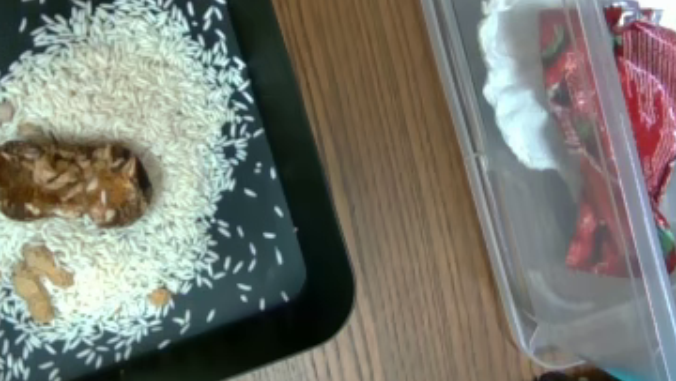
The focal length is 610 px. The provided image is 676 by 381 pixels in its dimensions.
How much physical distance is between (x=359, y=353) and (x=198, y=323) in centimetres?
8.3

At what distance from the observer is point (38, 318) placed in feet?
0.838

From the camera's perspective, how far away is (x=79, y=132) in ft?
0.848

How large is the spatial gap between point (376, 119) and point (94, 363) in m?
0.178

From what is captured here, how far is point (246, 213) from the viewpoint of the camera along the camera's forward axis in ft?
0.942

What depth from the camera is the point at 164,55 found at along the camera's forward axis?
0.890ft

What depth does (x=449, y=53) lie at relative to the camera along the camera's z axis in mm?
319

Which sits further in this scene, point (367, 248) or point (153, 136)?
point (367, 248)

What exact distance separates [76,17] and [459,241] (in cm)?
21.7

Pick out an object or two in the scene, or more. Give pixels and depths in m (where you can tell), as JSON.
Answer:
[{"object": "shallow black rectangular plastic tray", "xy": [273, 68], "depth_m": 0.269}, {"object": "clear rectangular plastic tub", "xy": [521, 233]}]

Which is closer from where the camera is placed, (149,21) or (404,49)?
(149,21)

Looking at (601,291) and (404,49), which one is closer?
(601,291)

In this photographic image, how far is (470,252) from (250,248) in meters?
0.116

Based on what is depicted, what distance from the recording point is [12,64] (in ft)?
0.816

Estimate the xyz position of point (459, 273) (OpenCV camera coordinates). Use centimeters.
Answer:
(6.1, 4.2, 32.9)

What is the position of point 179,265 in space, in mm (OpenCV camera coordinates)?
(-74, 35, 276)

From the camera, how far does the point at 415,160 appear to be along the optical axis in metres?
0.319

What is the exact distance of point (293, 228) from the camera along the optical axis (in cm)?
29.5
